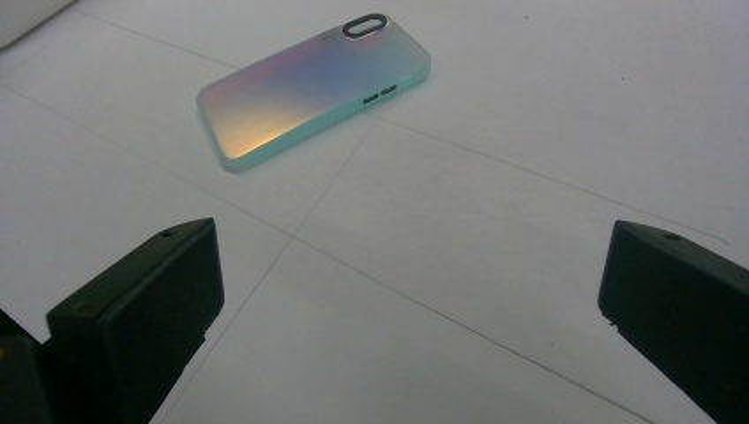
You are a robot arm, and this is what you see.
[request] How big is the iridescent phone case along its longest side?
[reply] 147 mm
